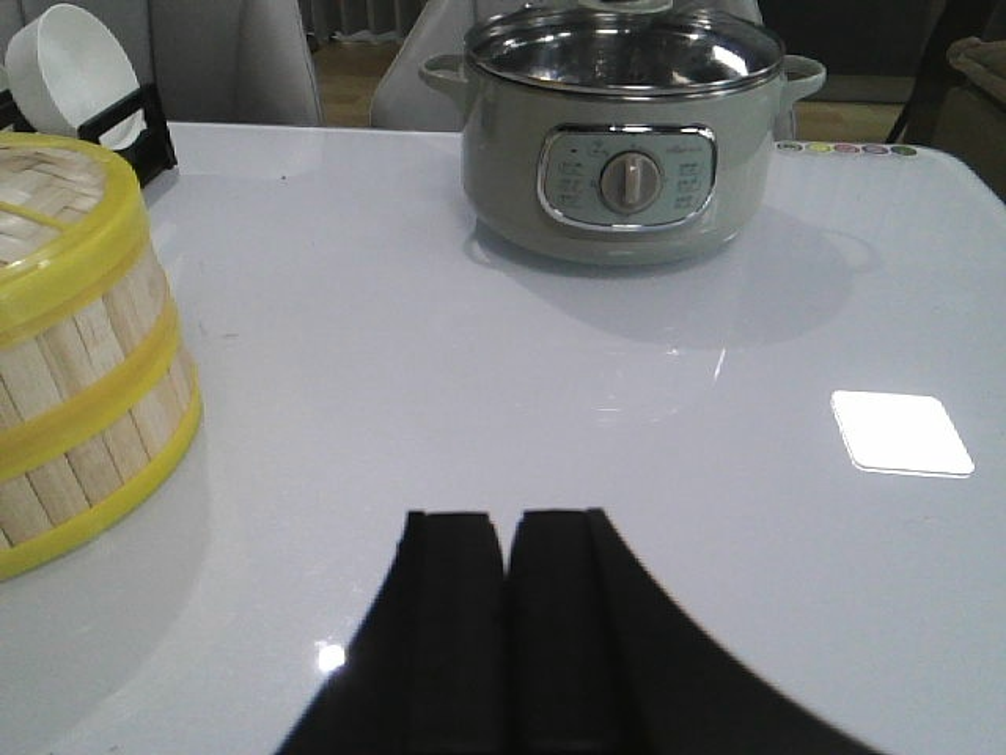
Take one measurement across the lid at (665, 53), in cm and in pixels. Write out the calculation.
Real span ≈ 22.8 cm
Endpoints: (467, 49), (781, 56)
Apparent span = √((781 - 467)² + (56 - 49)²) = 314 px
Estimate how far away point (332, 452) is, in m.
0.431
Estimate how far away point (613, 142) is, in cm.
50.4
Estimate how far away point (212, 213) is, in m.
0.673
